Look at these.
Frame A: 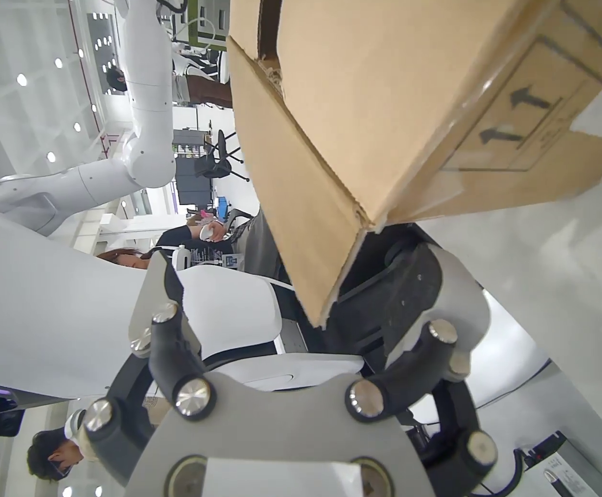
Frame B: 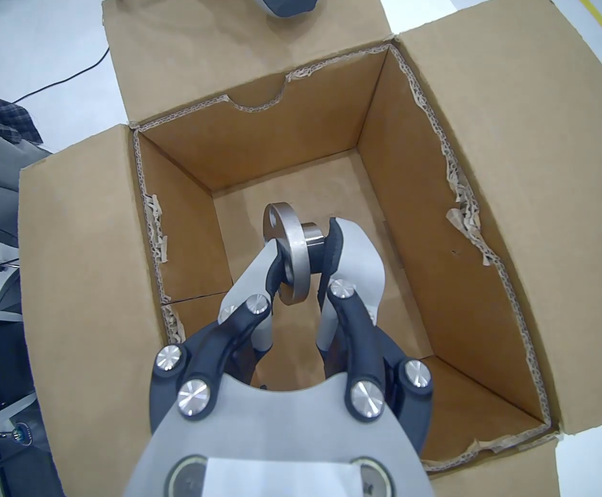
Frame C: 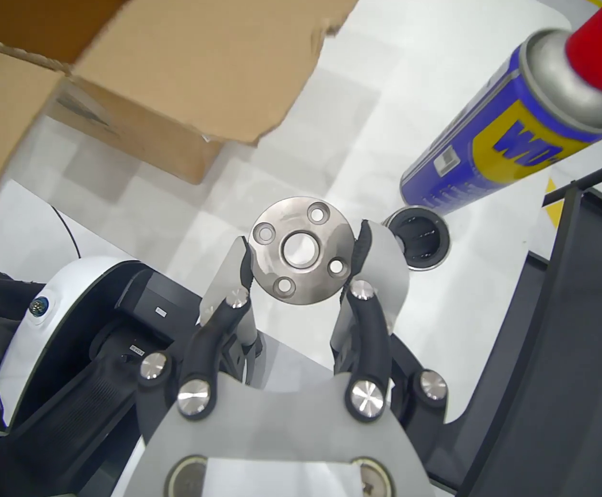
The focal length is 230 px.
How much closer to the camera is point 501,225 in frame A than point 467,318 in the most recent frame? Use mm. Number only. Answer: 61
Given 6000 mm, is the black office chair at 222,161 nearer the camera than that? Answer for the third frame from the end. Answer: yes
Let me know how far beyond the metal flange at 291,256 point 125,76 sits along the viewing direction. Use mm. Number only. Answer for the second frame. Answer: 58
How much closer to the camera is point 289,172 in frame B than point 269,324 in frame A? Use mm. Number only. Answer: 108
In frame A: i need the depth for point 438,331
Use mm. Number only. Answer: 72
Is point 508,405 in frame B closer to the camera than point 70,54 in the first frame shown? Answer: yes
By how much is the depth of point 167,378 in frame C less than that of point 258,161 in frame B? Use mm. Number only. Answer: 208
